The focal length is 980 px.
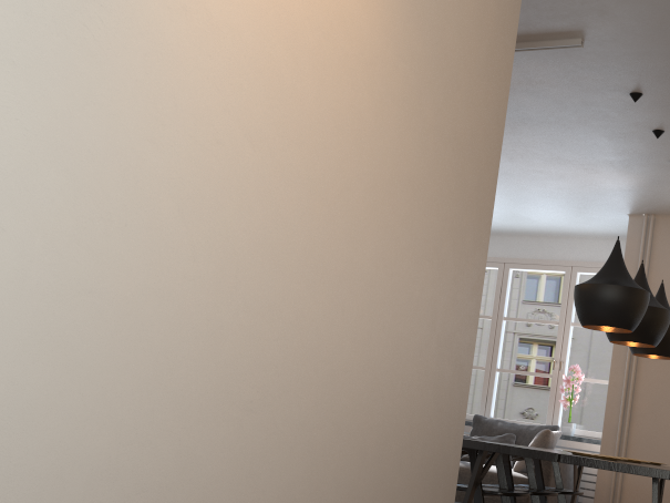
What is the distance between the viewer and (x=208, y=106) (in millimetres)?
2259

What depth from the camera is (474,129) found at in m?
3.71

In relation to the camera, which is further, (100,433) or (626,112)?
(626,112)

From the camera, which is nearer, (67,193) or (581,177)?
(67,193)

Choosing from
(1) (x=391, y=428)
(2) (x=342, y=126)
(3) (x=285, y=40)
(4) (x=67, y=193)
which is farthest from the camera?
(1) (x=391, y=428)

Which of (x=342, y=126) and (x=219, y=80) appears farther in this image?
(x=342, y=126)

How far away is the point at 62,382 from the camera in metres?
1.87

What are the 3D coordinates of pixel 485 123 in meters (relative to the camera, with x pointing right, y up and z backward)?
(0.56, 0.48, -3.80)

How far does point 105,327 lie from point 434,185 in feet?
5.55

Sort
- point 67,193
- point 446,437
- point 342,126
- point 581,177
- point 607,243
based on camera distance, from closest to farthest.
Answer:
point 67,193
point 342,126
point 446,437
point 581,177
point 607,243

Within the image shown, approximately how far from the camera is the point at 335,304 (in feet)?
9.29

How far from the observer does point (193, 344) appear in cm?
224

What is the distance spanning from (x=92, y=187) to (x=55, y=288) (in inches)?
8.6

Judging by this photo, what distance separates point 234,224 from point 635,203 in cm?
663

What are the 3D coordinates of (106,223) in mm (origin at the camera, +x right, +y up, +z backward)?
(-462, 58, -1969)

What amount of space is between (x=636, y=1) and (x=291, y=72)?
2712 mm

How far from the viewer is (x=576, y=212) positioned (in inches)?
354

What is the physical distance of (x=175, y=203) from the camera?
7.10 feet

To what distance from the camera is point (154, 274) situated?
2108mm

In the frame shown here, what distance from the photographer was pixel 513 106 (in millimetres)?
6395

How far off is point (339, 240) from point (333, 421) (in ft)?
1.74

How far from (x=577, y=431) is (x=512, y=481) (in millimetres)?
3665

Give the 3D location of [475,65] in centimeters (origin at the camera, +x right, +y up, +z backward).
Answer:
(51, 67, -368)
